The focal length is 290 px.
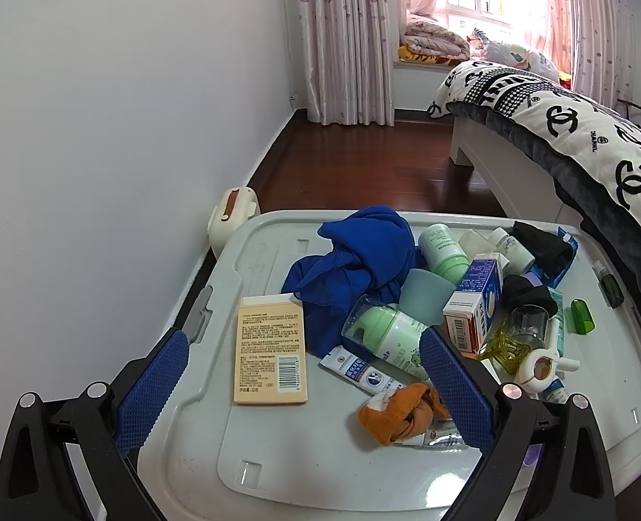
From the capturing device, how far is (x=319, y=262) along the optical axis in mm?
259

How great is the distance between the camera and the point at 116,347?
426mm

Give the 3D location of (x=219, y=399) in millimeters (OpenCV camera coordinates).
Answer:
(-92, 130, 235)

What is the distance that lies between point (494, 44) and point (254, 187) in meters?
1.912

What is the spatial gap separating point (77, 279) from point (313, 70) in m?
1.723

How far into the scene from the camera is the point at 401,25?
1.324 m

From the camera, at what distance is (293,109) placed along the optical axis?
170.4cm

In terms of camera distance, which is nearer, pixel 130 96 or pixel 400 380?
pixel 400 380

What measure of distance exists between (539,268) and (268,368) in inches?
13.63

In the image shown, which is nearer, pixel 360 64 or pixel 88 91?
pixel 88 91

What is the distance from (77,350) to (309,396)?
0.394 m

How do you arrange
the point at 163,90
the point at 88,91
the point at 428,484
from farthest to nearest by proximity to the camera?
the point at 163,90 > the point at 88,91 > the point at 428,484

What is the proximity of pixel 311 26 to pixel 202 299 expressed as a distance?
5.715 feet

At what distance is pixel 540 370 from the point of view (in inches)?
7.73

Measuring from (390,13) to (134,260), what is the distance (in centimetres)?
185.8

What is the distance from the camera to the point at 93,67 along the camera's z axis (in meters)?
0.278

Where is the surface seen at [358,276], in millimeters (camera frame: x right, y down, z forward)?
(33, 14, 244)

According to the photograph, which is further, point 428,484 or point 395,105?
point 395,105

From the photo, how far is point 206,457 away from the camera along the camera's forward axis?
191 mm

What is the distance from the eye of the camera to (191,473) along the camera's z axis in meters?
0.178

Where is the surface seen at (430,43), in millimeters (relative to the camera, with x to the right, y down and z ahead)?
(727, -1374, 1357)

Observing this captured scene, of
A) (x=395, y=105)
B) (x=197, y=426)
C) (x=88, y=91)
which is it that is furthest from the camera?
(x=395, y=105)

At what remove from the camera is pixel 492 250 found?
0.308m
